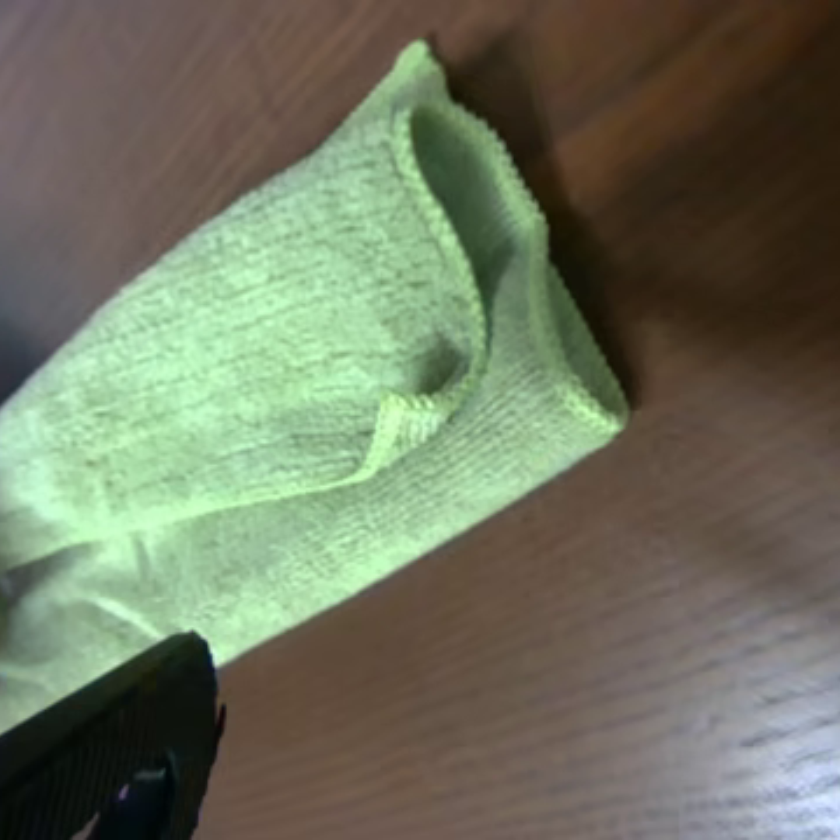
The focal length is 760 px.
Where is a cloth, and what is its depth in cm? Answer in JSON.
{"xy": [334, 383], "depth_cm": 17.8}
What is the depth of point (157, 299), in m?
0.19
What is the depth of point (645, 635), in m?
0.16
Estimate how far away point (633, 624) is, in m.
0.16
